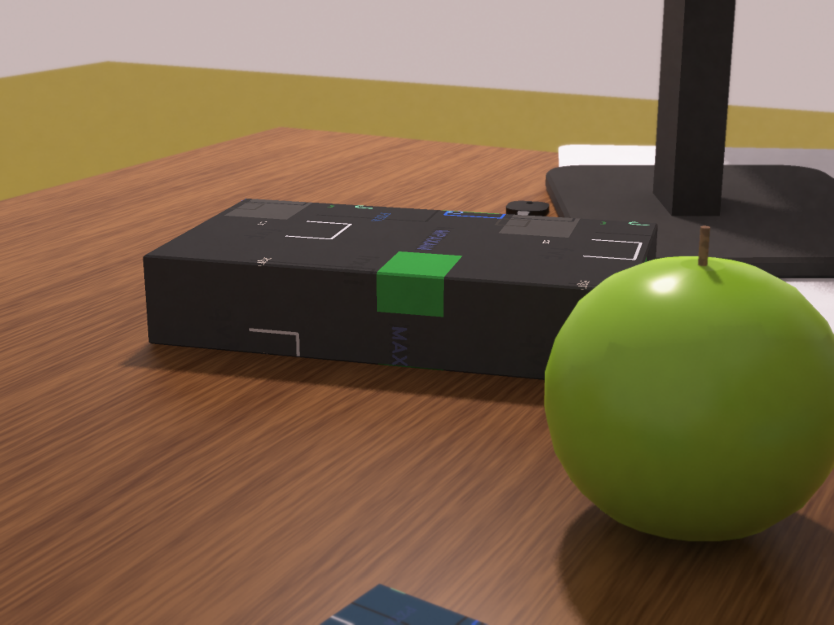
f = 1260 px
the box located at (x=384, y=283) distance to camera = 46.1 centimeters
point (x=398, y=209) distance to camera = 55.5 centimeters
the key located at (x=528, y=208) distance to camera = 70.0 centimeters
